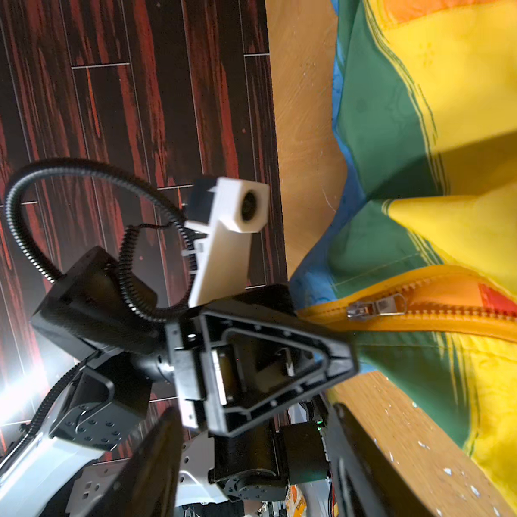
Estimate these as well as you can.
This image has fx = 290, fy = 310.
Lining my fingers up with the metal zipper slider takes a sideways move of 6.9 cm right.
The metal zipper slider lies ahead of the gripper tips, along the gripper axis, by 5.2 cm.
